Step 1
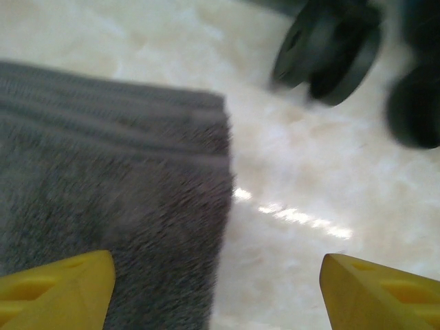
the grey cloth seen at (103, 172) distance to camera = 16.8 centimeters.
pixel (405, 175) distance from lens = 21.4 centimeters.
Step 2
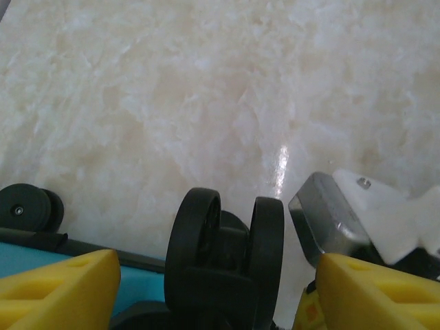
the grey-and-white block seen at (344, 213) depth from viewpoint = 10.4 centimeters.
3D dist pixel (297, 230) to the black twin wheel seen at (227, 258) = 3.8 centimeters.
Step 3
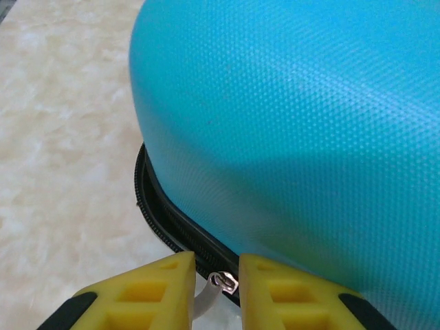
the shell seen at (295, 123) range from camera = 5.6 centimeters.
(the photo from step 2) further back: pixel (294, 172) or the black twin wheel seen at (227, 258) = Pixel (294, 172).
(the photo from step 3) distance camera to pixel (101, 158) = 26.4 centimeters.
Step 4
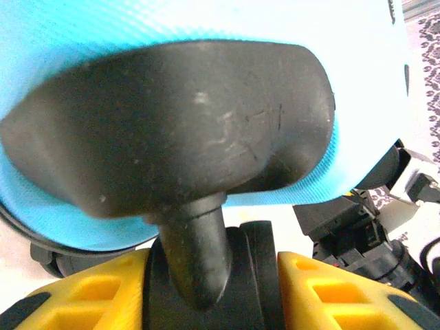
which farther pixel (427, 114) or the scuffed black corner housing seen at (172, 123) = Pixel (427, 114).
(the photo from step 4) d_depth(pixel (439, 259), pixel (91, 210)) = 19.4 centimeters.
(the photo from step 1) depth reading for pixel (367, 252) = 20.9 centimeters.
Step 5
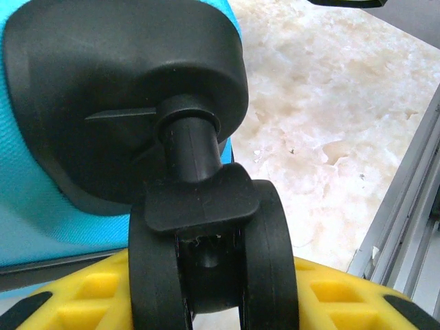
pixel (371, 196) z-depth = 30.5 centimeters.
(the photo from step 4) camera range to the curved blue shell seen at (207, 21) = 4.6 centimeters.
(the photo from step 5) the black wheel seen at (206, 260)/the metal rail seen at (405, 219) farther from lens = The metal rail.
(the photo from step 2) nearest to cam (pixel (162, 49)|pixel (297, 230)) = Pixel (297, 230).
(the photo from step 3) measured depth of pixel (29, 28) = 33.3 centimeters.
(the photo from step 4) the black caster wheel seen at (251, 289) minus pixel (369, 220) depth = -18.9 centimeters.
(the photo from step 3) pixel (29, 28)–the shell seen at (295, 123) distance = 40.7 centimeters.
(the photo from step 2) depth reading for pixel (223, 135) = 31.3 centimeters.
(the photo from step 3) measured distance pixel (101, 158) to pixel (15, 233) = 9.5 centimeters.
